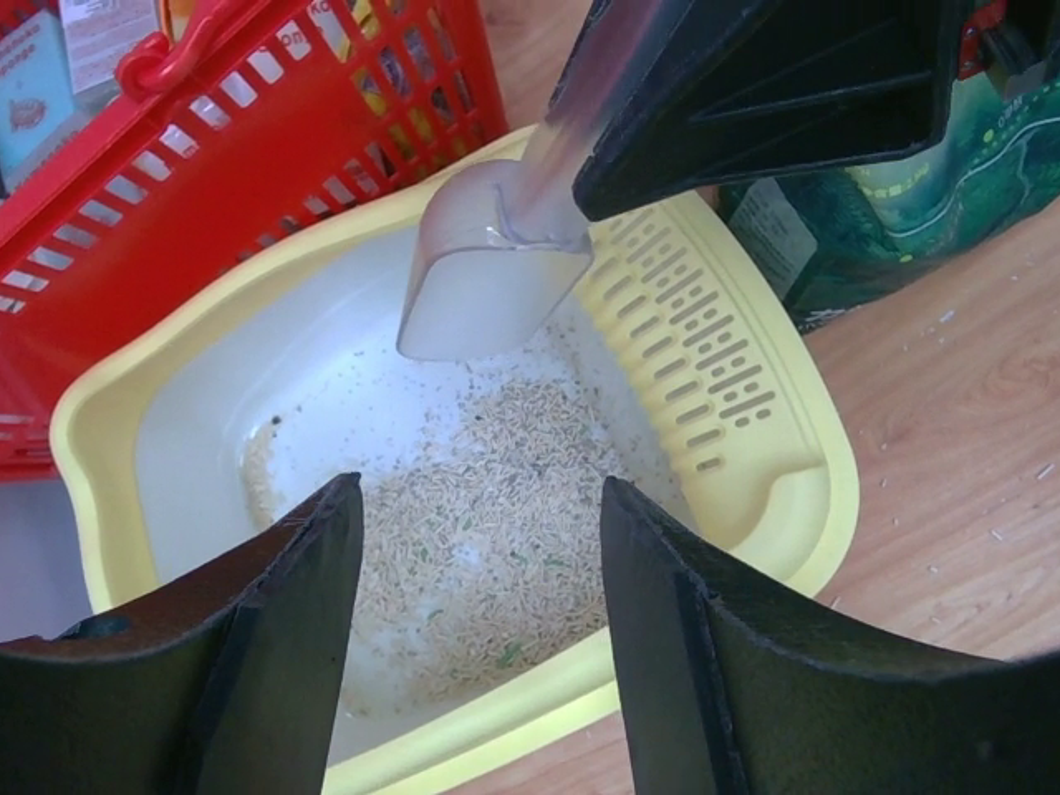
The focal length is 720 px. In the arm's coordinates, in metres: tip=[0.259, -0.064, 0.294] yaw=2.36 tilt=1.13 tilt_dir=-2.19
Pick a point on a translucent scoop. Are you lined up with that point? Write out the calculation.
Translucent scoop: at (501, 264)
Spot straight below the gripper: (636, 534)
Gap right in the image ≈ -0.014 m
Gap up in the image ≈ 0.075 m
Image right, in the arm's axes = (cos(yaw), sin(yaw)) = (cos(2.36), sin(2.36)) = (-0.710, 0.704)
Image up, in the arm's axes = (-sin(yaw), cos(yaw)) = (-0.704, -0.710)
Move = gap right * image right + gap up * image up = -0.014 * (-0.710, 0.704) + 0.075 * (-0.704, -0.710) = (-0.043, -0.063) m
Target = tip + move = (0.259, -0.064) + (-0.043, -0.063) = (0.216, -0.127) m
Distance to move = sqrt((-0.043)^2 + (-0.063)^2) = 0.076 m
Lined up (within 0.02 m)? 0.076 >= 0.02, so no
